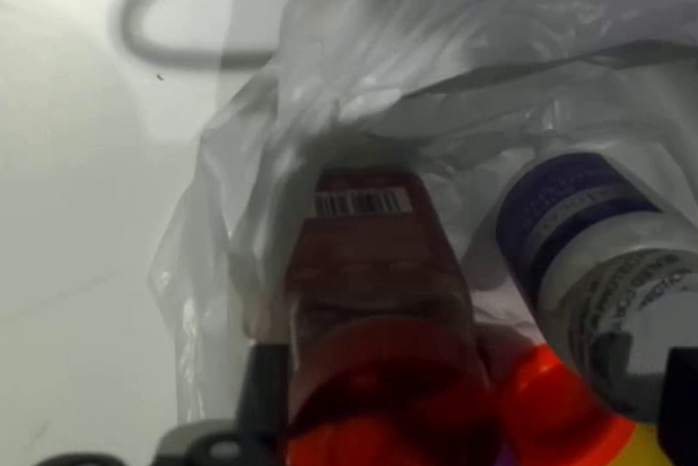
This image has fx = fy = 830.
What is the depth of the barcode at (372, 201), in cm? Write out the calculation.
Real size: about 2.6 cm
Edge pixels: (315, 205), (409, 200)
Apparent size = sqrt((409 - 315)^2 + (205 - 200)^2) = 94 px
Distance = focal length * real size / apparent size = 830 * 2.6 / 94 = 23.0 cm
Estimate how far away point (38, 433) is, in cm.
29.6
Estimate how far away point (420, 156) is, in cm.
24.3
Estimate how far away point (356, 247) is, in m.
0.206
